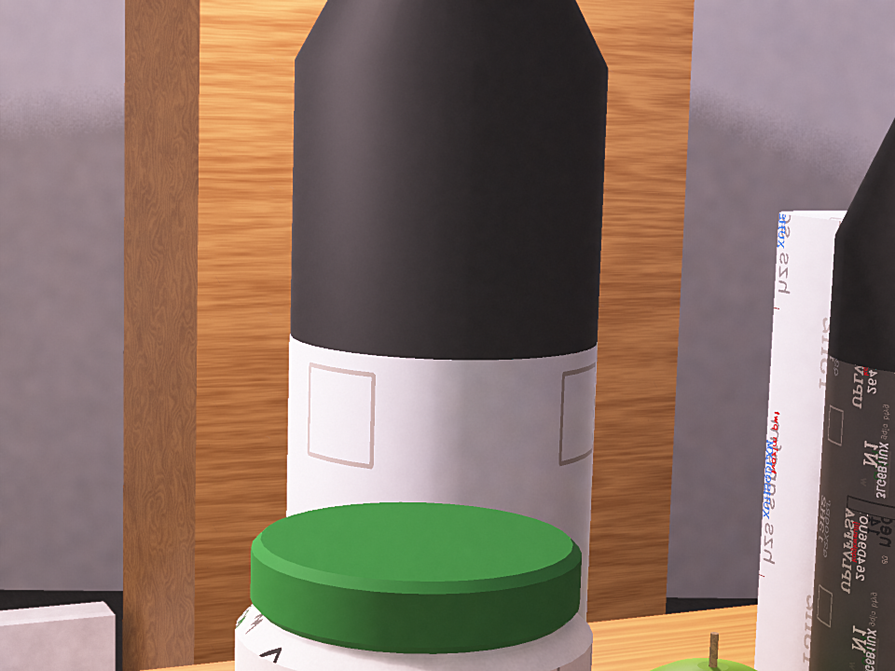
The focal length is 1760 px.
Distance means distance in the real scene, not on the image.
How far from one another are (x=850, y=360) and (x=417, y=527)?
0.579 feet

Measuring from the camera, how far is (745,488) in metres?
3.466

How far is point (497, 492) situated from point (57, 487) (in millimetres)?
3027

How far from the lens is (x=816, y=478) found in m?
0.614

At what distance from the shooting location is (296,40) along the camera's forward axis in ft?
6.307

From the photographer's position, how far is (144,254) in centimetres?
212.6

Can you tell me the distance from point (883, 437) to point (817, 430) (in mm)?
109

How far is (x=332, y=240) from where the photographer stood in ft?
1.541

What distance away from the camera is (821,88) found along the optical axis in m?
3.364

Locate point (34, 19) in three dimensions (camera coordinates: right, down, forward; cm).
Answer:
(-76.6, -58.7, 326.3)

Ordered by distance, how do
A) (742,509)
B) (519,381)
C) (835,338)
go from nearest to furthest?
(519,381) → (835,338) → (742,509)

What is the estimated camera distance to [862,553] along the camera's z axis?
512 millimetres

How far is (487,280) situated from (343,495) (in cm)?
7.1

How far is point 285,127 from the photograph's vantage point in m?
1.931

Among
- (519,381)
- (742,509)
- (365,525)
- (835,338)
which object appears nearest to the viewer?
(365,525)

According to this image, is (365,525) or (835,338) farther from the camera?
(835,338)

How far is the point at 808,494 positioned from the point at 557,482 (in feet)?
0.555

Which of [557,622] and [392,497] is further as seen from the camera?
[392,497]

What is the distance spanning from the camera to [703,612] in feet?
2.555

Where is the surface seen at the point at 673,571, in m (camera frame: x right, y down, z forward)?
(0.448, 0.468, 3.481)

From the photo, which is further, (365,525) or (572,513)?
(572,513)

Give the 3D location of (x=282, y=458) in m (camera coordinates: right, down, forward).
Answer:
(-0.186, 0.138, 1.983)

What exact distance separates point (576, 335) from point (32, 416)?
3.007 meters
